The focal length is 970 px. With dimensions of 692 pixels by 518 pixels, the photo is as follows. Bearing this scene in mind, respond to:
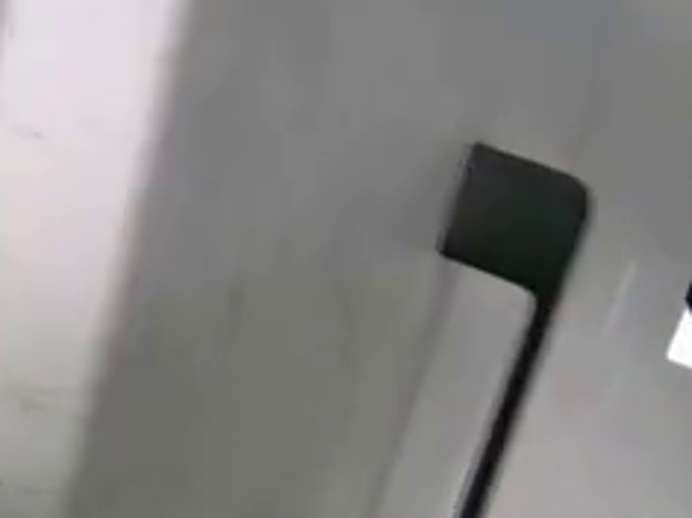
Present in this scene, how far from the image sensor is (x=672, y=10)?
588mm

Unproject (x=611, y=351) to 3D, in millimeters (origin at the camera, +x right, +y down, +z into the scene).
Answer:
(159, 57, 602)

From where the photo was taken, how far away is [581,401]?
1.999ft

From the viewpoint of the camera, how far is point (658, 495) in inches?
23.30

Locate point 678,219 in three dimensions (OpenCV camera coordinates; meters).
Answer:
(0.191, -0.022, 0.587)

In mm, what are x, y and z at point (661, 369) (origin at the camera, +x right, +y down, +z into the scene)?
(185, 67, 591)

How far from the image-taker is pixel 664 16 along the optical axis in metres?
0.589

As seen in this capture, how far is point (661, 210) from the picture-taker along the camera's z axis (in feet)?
1.937

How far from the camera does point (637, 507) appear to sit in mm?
596

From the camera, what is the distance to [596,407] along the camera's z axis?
605 millimetres

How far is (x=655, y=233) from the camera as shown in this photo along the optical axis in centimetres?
59.2

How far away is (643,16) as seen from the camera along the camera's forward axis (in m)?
0.593
